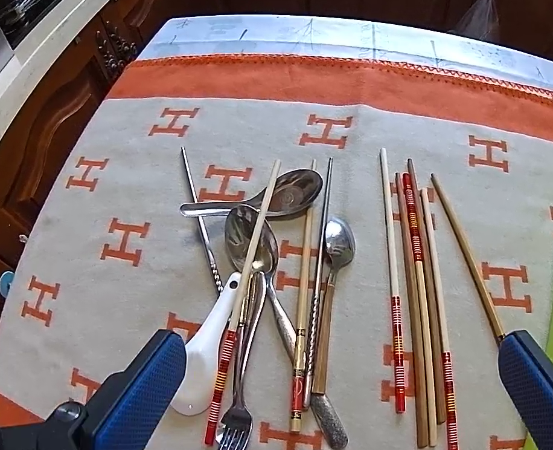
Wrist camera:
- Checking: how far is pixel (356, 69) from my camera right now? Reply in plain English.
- I'd estimate 41cm.
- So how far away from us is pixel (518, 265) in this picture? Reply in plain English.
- The depth is 28cm.
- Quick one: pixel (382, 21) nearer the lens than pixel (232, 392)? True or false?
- False
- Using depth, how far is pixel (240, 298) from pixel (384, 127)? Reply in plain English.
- About 23cm apart.
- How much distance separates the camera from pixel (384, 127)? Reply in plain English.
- It's roughly 37cm from the lens.
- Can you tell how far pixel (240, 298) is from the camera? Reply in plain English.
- 28cm or so.
